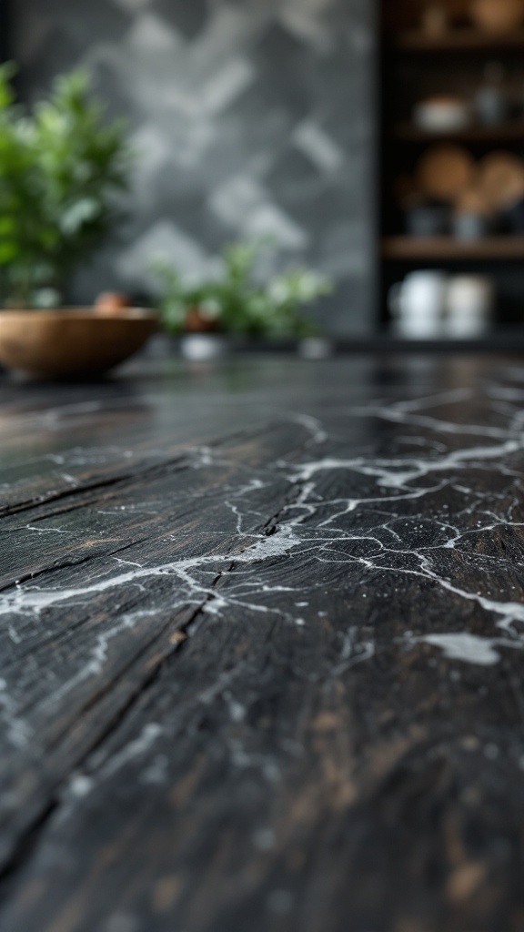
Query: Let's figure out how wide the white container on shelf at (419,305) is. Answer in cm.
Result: approximately 11.4 cm
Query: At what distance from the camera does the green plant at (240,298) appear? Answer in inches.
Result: approximately 80.0 in
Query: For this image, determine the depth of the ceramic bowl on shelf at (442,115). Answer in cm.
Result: approximately 203.1 cm
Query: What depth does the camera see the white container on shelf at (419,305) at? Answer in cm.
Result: approximately 199.1 cm
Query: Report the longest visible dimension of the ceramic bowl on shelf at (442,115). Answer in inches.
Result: approximately 3.7 in
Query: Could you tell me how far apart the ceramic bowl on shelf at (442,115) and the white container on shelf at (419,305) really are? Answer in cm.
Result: approximately 32.0 cm
